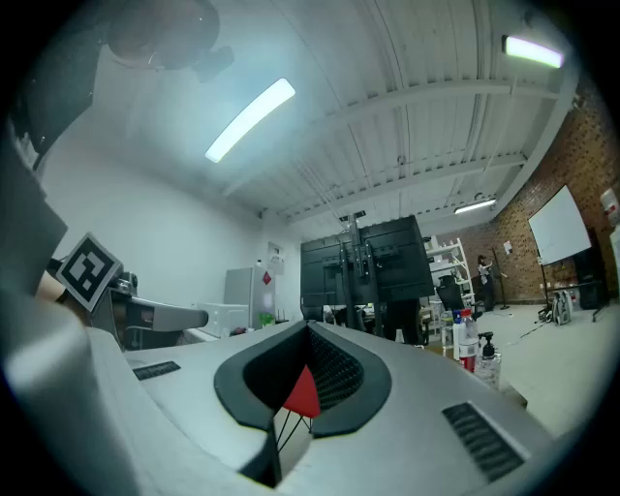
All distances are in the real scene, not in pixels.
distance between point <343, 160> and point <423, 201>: 2.56 m
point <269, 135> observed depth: 1.67 m
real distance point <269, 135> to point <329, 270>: 1.92 m
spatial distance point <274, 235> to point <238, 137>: 2.12 m
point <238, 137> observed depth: 1.29 m
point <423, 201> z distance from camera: 3.10 m
